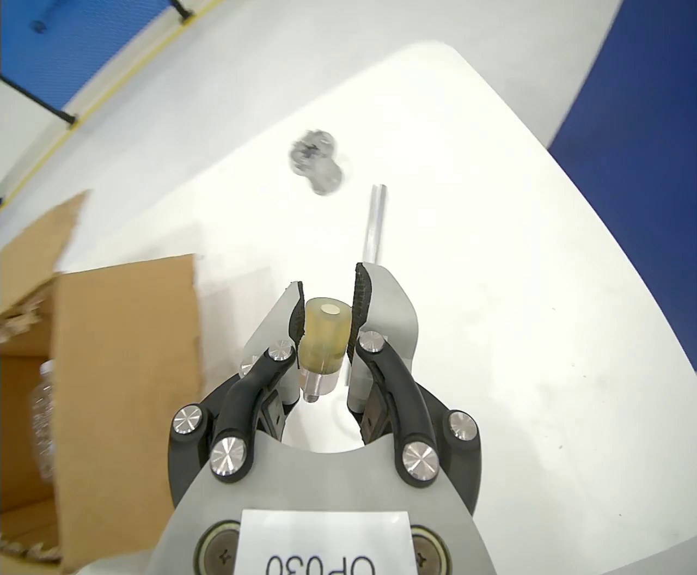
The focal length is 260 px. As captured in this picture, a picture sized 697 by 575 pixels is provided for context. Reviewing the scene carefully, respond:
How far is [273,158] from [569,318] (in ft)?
1.313

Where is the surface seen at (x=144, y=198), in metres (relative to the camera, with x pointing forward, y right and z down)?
(1.512, -1.093, -0.479)

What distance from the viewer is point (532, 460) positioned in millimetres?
205

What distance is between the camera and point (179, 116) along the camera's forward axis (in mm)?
1598

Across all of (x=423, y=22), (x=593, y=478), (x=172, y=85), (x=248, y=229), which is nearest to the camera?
(x=593, y=478)

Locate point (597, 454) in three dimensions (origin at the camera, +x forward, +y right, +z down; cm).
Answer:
(18.9, 22.0, 14.3)

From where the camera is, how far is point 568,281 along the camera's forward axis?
0.224 m

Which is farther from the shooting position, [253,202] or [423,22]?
[423,22]

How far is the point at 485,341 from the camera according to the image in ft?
0.780

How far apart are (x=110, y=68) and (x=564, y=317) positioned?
3276 millimetres

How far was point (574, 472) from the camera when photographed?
192mm

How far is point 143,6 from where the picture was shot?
1.753 meters

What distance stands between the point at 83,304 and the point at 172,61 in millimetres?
2454

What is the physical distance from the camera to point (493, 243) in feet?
0.833

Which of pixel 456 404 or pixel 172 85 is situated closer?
pixel 456 404

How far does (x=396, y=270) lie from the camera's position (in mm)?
282

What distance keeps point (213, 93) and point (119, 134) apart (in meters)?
0.854

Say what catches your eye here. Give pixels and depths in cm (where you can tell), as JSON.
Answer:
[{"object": "metal fitting", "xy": [317, 160], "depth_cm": 28.9}, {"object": "table", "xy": [489, 272], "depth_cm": 25.0}, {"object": "rod", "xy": [375, 223], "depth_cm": 28.8}, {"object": "small amber cylinder", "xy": [326, 338]}, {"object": "box", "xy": [125, 338]}]
